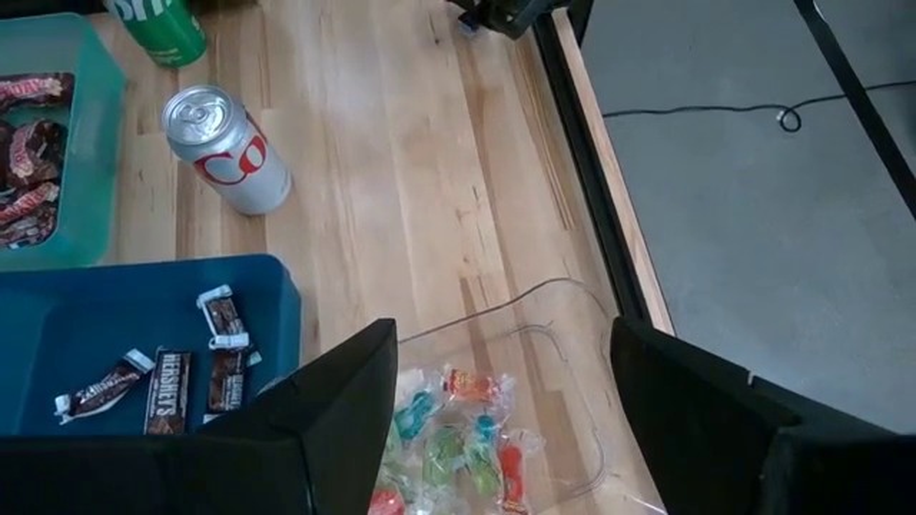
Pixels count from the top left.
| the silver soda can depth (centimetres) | 36.2 |
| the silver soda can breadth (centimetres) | 6.3 |
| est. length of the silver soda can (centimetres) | 12.6 |
